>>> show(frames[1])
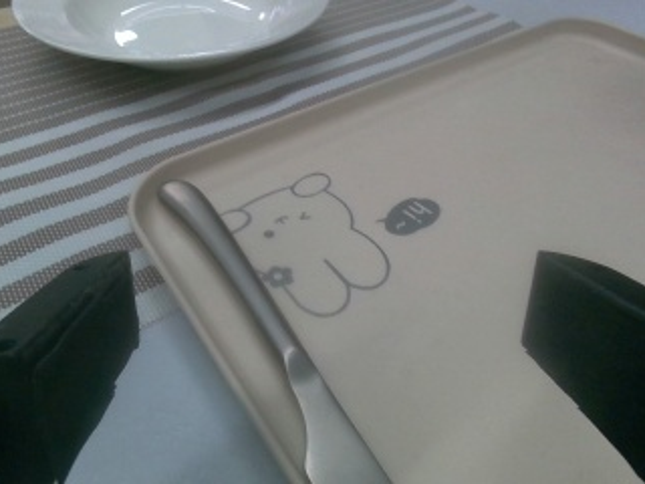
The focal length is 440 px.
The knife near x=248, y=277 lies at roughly 17.8cm from the camera.
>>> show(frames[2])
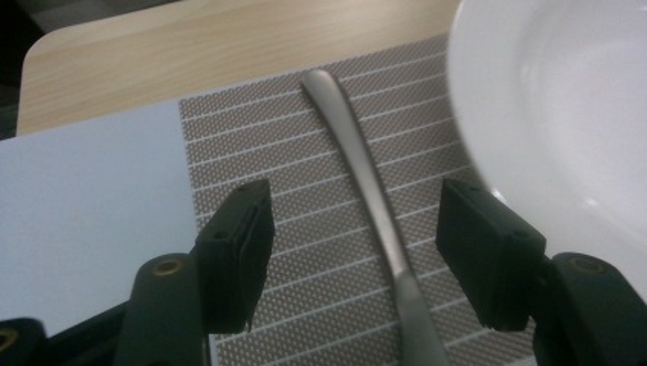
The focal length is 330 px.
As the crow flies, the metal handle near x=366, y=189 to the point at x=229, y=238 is 8.3cm.
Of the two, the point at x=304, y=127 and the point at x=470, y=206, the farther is the point at x=304, y=127.
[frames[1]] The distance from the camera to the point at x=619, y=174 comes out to 24.8cm.
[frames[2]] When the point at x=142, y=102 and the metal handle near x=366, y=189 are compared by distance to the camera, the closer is the metal handle near x=366, y=189.
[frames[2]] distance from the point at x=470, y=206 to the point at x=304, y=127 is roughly 9.5cm
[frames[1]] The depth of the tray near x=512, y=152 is 25.2cm.
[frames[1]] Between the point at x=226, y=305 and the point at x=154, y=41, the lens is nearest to the point at x=226, y=305.
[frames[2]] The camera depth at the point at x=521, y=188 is 11.0cm.
